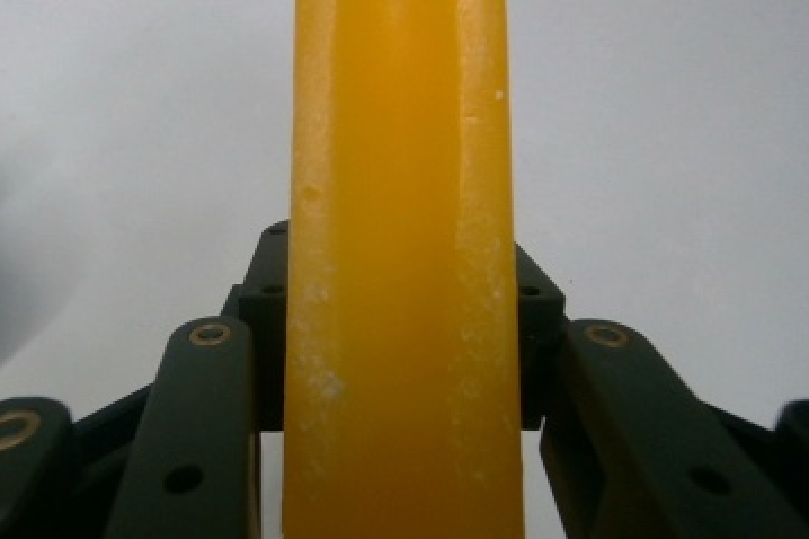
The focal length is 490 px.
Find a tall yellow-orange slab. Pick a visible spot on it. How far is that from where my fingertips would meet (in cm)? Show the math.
Where the fingertips would meet: at (371, 249), depth ≈ 10.8 cm
Tall yellow-orange slab: at (404, 467), depth ≈ 7.0 cm
Ahead = object depth − fingertip depth = 7.0 − 10.8 = -3.8 cm
Right of the fingertips ≈ 0.3 cm
Down from the fingertips ≈ 3.3 cm
Total distance = √(ahead² + right² + down²) = √((-3.8)² + 0.3² + 3.3²) = 5.0 cm
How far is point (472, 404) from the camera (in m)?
0.071
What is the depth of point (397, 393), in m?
0.071
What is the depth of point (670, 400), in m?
0.063
